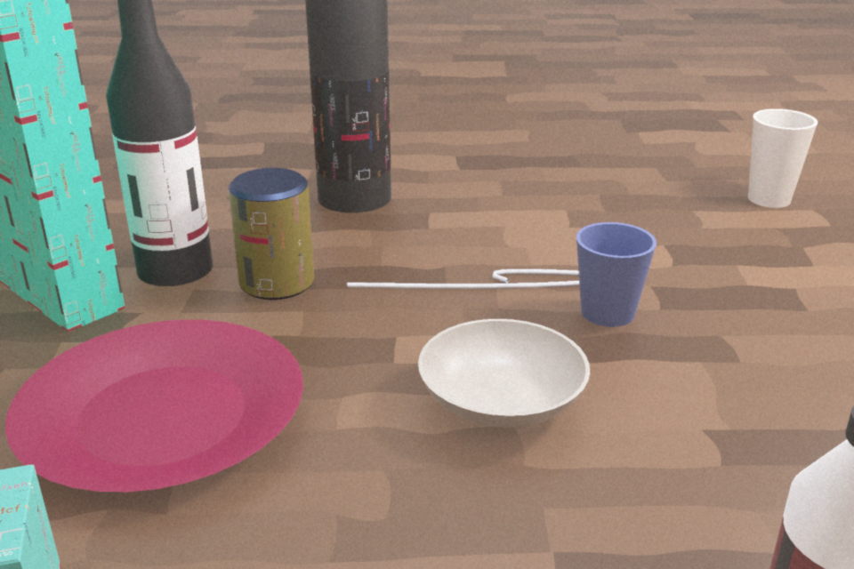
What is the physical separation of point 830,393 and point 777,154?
374 mm

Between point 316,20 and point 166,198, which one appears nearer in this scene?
point 166,198

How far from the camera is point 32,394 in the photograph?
0.72 meters

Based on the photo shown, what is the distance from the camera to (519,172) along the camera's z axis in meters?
1.17

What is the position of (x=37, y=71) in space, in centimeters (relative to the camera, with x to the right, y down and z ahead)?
(-31.0, -17.0, 73.4)

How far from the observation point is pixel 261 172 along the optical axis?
881mm

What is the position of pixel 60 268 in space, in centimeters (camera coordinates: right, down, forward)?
(-32.2, -1.4, 80.7)

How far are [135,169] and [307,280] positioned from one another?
0.621 feet

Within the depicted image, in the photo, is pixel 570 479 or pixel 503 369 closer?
pixel 570 479

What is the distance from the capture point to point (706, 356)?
31.60 inches

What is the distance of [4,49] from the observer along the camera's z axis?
2.332 ft

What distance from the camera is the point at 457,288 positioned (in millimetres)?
904

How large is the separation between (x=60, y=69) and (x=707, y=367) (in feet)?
1.94

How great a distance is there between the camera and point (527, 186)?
1.13 meters

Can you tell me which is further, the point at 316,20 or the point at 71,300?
the point at 316,20

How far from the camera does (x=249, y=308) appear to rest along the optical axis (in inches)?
34.34

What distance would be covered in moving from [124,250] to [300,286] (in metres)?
0.22
